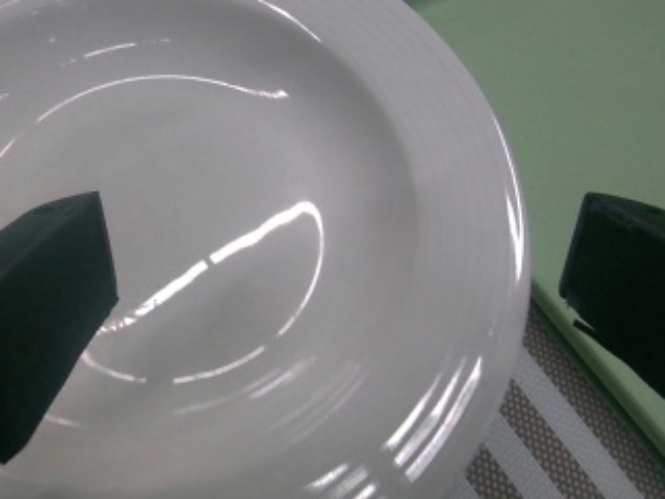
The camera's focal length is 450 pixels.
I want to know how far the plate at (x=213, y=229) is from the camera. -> around 149 mm
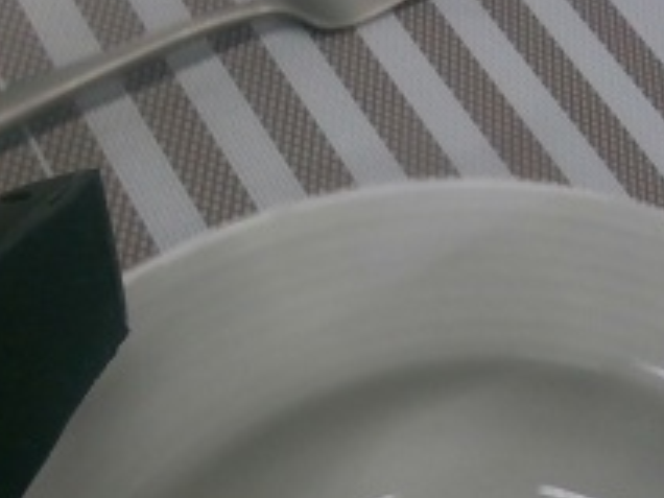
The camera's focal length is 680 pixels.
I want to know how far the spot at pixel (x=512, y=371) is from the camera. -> around 123 mm
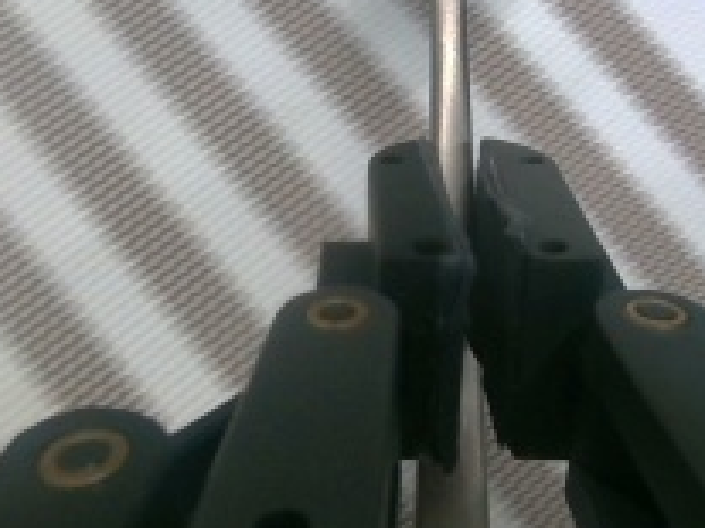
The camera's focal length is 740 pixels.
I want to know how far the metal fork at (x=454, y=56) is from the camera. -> around 111 mm
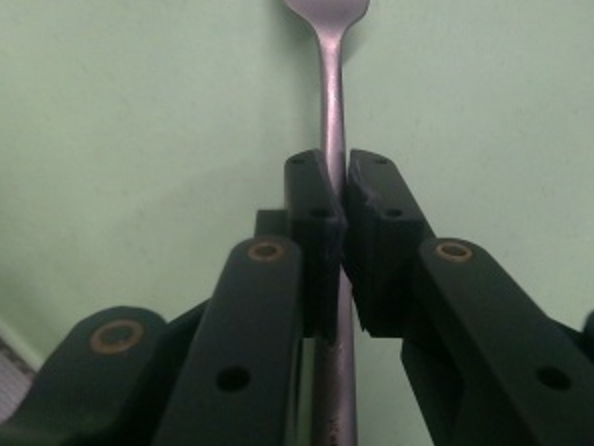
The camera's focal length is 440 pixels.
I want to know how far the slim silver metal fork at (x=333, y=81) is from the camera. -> around 110 mm
